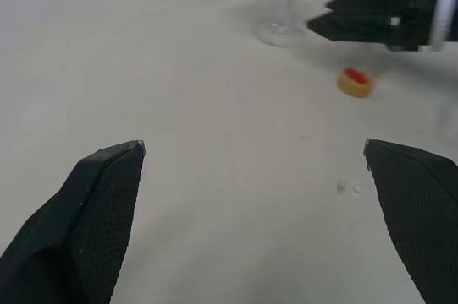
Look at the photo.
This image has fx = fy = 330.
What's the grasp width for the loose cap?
31 mm
